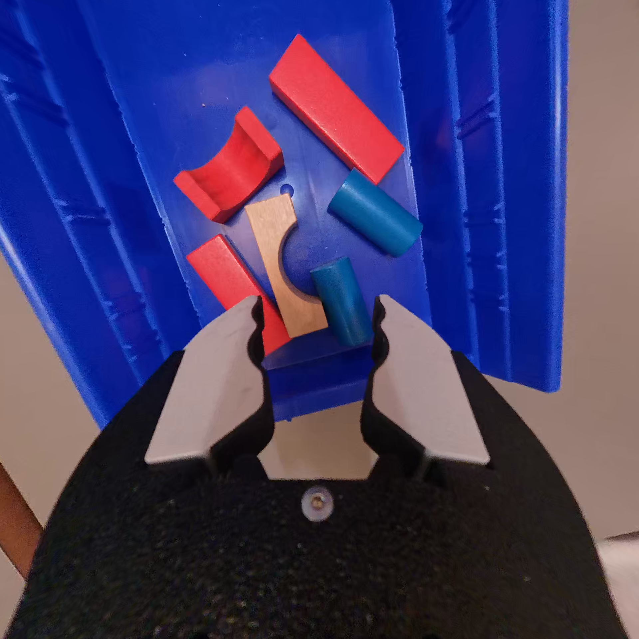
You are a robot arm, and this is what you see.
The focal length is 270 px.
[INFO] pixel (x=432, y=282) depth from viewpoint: 20.7cm.
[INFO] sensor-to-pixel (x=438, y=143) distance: 16.1cm.
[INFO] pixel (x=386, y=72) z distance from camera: 17.7cm.
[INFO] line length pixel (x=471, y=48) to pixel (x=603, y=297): 23.3cm.
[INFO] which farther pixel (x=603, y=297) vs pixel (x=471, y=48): Pixel (x=603, y=297).
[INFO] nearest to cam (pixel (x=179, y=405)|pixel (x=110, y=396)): Pixel (x=179, y=405).
